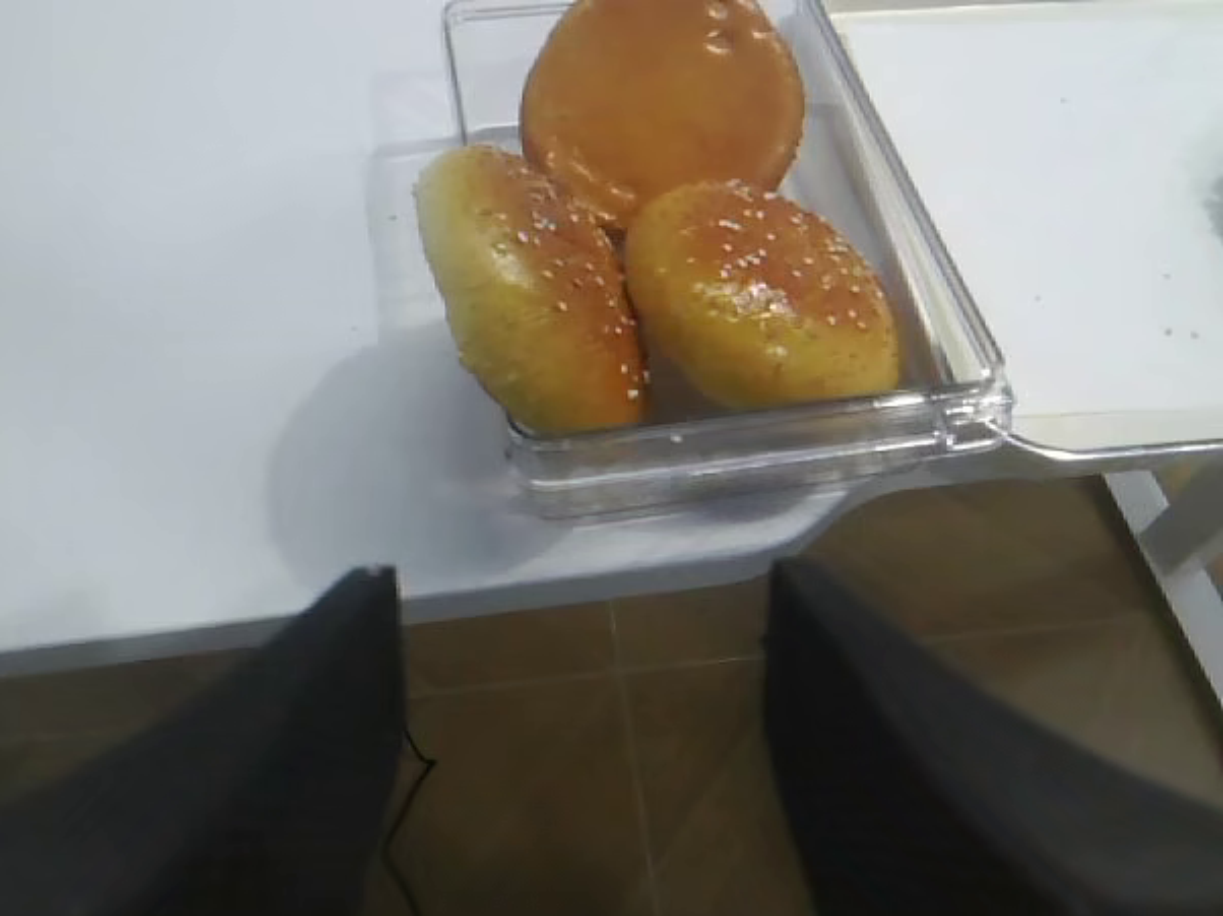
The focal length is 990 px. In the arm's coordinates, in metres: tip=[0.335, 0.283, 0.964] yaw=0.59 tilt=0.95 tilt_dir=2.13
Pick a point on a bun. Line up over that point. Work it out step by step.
Bun: at (651, 96)
Where the gripper would land: (546, 878)
Gap right in the image: about 0.031 m
Gap up in the image: about 0.233 m
Image right, in the arm's axes = (cos(yaw), sin(yaw)) = (cos(0.59), sin(0.59)) = (0.831, 0.556)
Image up, in the arm's axes = (-sin(yaw), cos(yaw)) = (-0.556, 0.831)
Move = gap right * image right + gap up * image up = 0.031 * (0.831, 0.556) + 0.233 * (-0.556, 0.831) = (-0.104, 0.211) m
Target = tip + move = (0.335, 0.283) + (-0.104, 0.211) = (0.231, 0.494) m
Length of the move = sqrt((-0.104)^2 + 0.211^2) = 0.235 m
Lined up before moving (within 0.02 m)? 0.235 >= 0.02, so no
